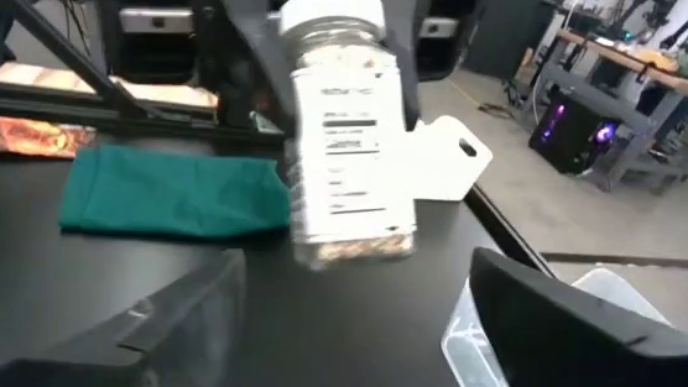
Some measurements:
1. Find the depth of point (308,215).
(A) 0.07 m
(B) 0.27 m
(C) 0.14 m
(C)
2. depth from camera for point (548,197)
(A) 1.86 m
(B) 4.11 m
(C) 2.76 m
(D) 6.11 m
(C)
3. point (668,155) vs point (329,115), which is further away
(A) point (329,115)
(B) point (668,155)
(B)
4. So how far away from us is point (597,80) in this picture?
(A) 3.26 m
(B) 1.96 m
(C) 1.17 m
(A)
5. How far into the scene is point (598,129), counting from the camera?
(A) 4.34 m
(B) 2.85 m
(B)
